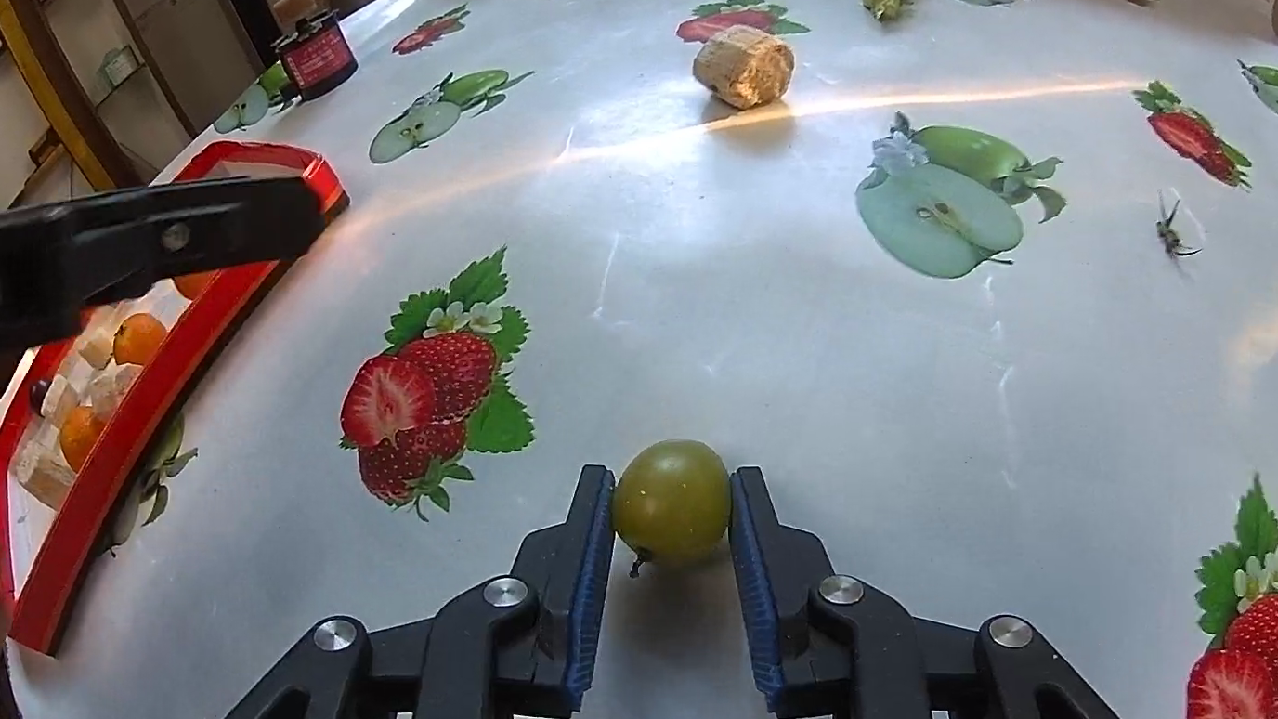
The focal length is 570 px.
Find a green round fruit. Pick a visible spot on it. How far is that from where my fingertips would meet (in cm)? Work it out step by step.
Where the fingertips would meet: at (671, 493), depth ≈ 12.9 cm
Green round fruit: at (670, 507), depth ≈ 11.2 cm
Ahead = object depth − fingertip depth = 11.2 − 12.9 = -1.7 cm
Right of the fingertips ≈ 0.0 cm
Down from the fingertips ≈ -0.2 cm
Straight-line distance = √(ahead² + right² + down²) = √((-1.7)² + 0.0² + (-0.2)²) = 1.7 cm
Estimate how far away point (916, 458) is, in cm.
13.2
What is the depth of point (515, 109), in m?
0.271
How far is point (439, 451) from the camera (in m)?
0.156
